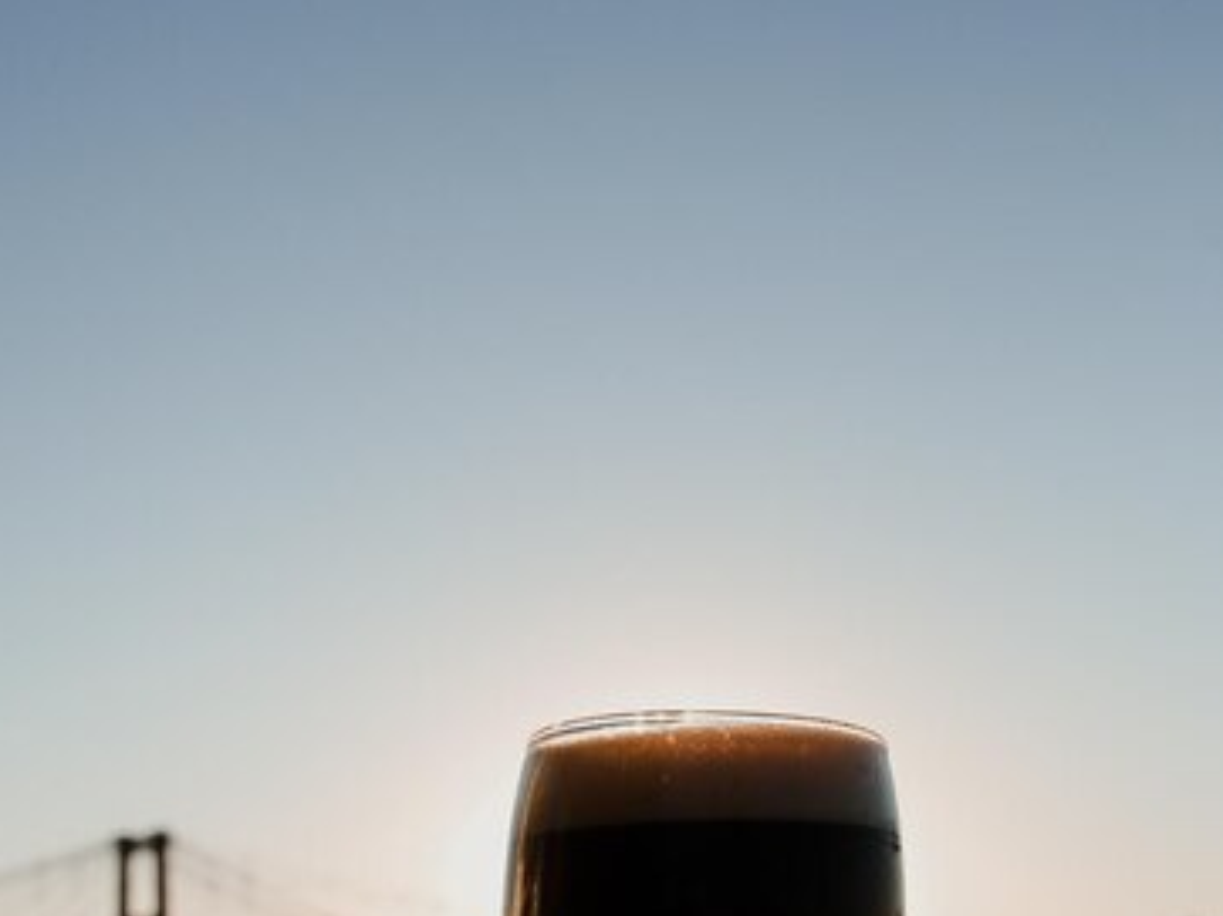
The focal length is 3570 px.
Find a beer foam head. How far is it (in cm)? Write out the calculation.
Pixel: (707, 772)
Edge pixels: (528, 772), (890, 772)
Size in pixels = 890 − 528 = 362 px
Actual size ≈ 7.0 cm
Distance from the camera = focal length × actual size ÷ size in pixels = 3570 × 7.0 ÷ 362 = 69.0 cm
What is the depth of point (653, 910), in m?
0.674
